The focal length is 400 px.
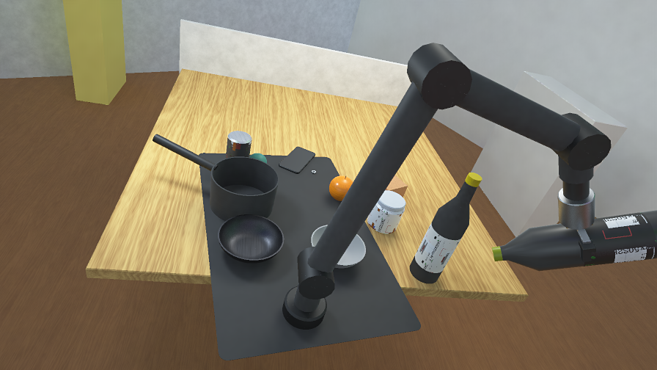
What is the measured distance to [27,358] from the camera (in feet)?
4.688

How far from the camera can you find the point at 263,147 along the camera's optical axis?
1.319m

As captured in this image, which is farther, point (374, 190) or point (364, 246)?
point (364, 246)

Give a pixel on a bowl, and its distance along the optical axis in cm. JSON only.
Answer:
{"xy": [250, 238], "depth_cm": 95.6}

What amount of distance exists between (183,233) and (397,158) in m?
0.574

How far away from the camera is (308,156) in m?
1.319

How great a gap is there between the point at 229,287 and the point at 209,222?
0.669 ft

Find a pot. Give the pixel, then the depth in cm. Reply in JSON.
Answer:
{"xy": [235, 180], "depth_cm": 110.4}

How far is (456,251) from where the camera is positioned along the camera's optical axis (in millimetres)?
1111

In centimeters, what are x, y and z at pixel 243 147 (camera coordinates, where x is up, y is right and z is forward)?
(10.2, -23.4, 108.8)

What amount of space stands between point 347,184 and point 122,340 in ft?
3.758

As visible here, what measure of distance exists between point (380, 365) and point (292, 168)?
1.035 metres

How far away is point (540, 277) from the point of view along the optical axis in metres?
2.491

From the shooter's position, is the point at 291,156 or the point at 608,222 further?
the point at 291,156

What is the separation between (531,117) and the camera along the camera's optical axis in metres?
0.581

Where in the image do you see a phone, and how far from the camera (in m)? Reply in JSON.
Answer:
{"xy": [297, 160], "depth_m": 1.284}

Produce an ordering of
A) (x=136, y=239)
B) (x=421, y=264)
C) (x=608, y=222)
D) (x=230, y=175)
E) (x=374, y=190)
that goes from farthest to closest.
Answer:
1. (x=230, y=175)
2. (x=421, y=264)
3. (x=136, y=239)
4. (x=608, y=222)
5. (x=374, y=190)

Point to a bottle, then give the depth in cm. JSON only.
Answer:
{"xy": [566, 248], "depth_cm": 75.4}

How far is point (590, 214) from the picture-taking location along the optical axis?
2.326 ft

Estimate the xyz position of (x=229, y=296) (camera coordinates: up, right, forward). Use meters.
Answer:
(-0.230, -0.202, 0.814)

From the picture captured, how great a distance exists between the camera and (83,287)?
5.600 feet
